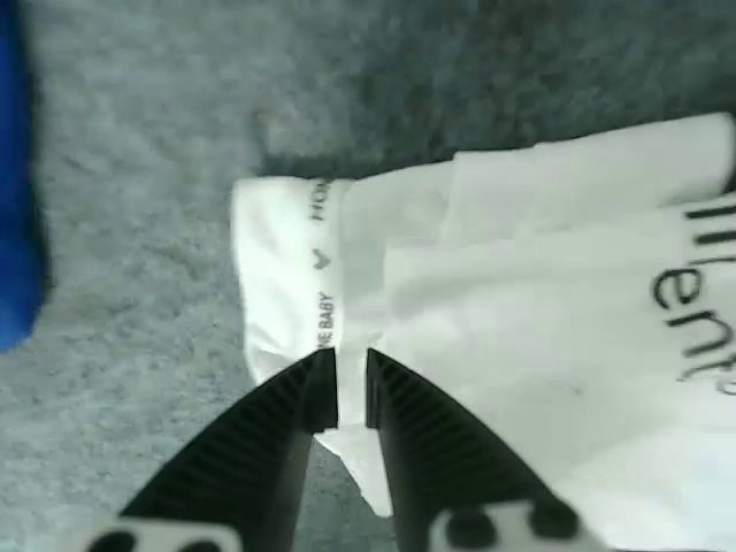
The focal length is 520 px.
> I want to know how far the white shirt at (x=518, y=299) is from the camera.
The image puts the white shirt at (x=518, y=299) at a depth of 12.4 centimetres.
> Assess if point (x=629, y=94) is at a larger distance from the camera than point (x=127, y=215).
Nope
> What distance is point (x=107, y=156) from the camera at?
From the viewpoint of this photo, point (x=107, y=156) is 12.7 centimetres away.
> what is distance of point (x=386, y=361) to the camera
The camera sees point (x=386, y=361) at a depth of 12.7 centimetres.
> Guess how far point (x=529, y=161) is from the lens.
Point (x=529, y=161) sits 11.8 centimetres from the camera.
> Estimate the camera's range to point (x=119, y=37).
Point (x=119, y=37) lies at roughly 11.0 centimetres from the camera.
> Find the depth of point (x=625, y=60).
The camera depth at point (x=625, y=60) is 11.2 centimetres.
